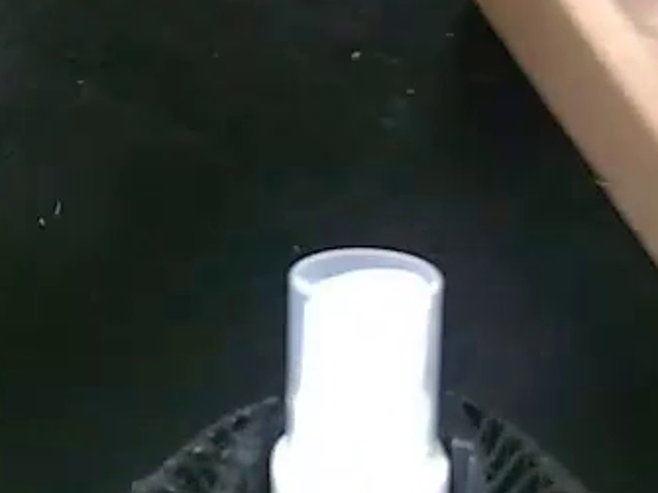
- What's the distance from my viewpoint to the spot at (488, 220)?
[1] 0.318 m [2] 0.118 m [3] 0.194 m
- [3]
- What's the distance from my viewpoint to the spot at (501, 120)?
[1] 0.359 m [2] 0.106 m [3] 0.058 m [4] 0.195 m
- [4]
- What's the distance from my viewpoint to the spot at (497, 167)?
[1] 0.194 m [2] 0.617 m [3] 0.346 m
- [1]
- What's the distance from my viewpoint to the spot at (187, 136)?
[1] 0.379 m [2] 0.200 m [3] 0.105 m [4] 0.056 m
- [2]
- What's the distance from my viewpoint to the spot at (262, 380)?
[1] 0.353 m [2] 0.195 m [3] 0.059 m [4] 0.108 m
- [2]
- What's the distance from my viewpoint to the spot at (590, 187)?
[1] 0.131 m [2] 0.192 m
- [2]
